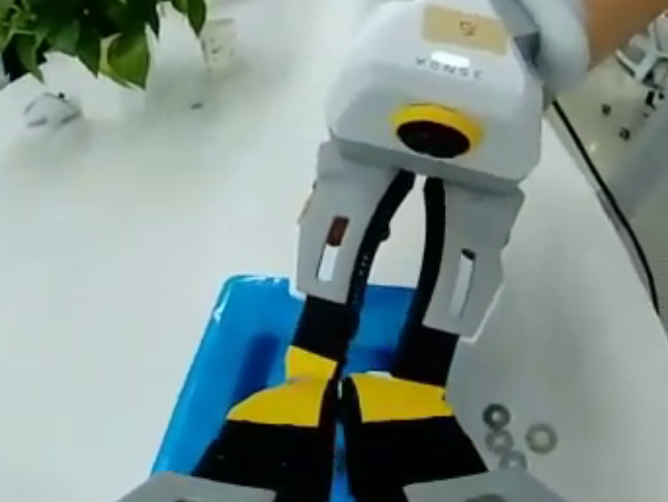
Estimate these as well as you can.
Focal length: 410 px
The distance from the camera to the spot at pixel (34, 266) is 12.2 inches.
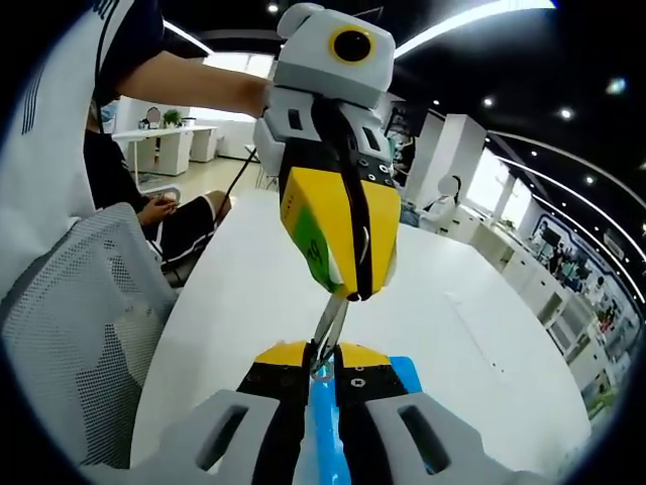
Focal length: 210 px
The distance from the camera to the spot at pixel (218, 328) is 9.6 inches.
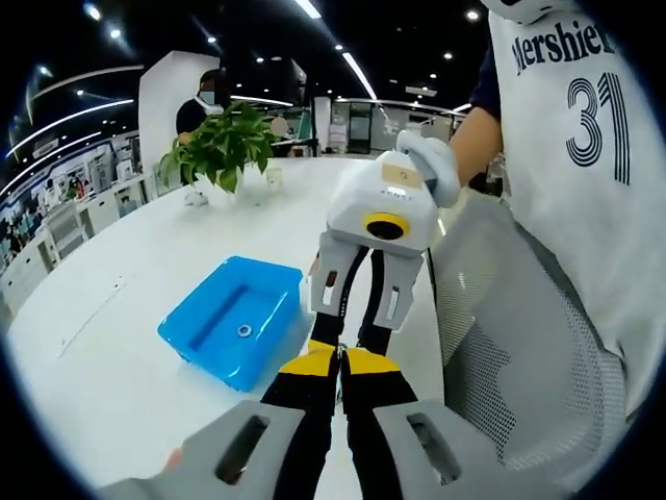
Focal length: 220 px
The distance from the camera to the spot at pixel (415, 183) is 4.7 inches.
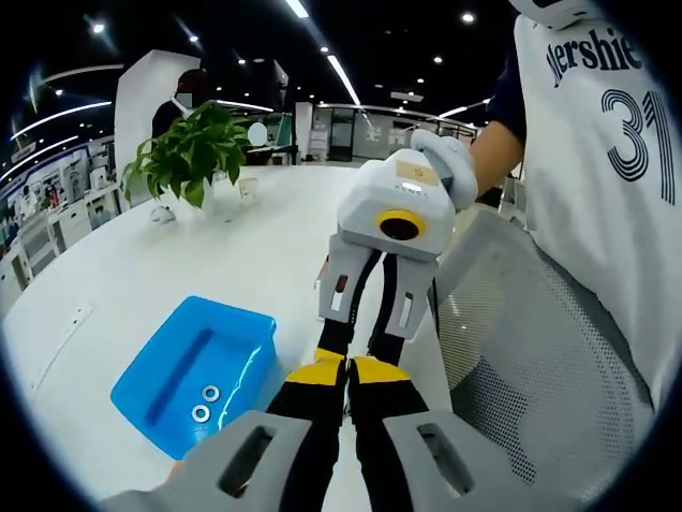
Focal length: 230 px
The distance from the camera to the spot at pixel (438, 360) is 9.0 inches.
